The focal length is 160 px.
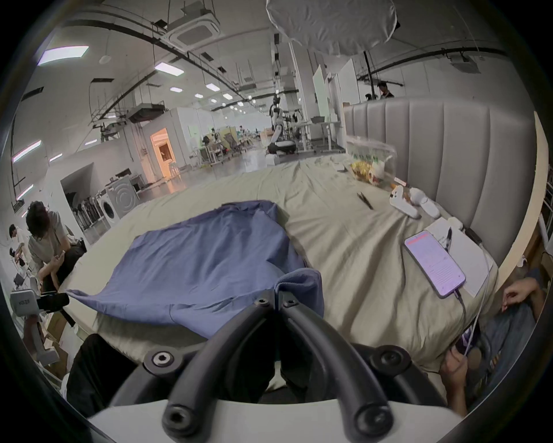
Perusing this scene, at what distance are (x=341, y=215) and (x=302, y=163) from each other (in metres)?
0.66

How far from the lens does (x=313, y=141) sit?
4.90m

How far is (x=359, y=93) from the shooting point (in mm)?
1743

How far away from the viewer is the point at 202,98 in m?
5.40

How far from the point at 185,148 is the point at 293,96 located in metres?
5.02

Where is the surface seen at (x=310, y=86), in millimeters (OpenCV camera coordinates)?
(1133, -4530, 4211)

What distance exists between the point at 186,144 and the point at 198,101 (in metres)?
2.11

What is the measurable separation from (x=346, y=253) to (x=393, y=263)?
10.1cm

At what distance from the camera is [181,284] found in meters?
0.31

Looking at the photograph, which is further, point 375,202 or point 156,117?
point 156,117

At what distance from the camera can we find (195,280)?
320 millimetres

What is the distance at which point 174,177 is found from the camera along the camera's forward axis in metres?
5.42

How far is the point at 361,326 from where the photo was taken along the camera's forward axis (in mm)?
187

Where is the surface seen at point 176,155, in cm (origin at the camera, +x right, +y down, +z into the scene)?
(-434.6, -284.4, 585.7)

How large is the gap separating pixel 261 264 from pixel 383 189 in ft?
1.68

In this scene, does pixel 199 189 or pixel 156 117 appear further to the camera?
pixel 156 117

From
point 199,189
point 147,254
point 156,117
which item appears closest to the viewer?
point 147,254

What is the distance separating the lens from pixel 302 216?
0.47m

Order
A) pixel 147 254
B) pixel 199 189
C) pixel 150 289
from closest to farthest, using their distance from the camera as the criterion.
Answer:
pixel 150 289 < pixel 147 254 < pixel 199 189

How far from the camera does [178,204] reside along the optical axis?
827mm

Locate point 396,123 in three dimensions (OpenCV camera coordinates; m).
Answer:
(0.473, -0.390, 0.454)

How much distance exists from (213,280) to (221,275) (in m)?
0.02
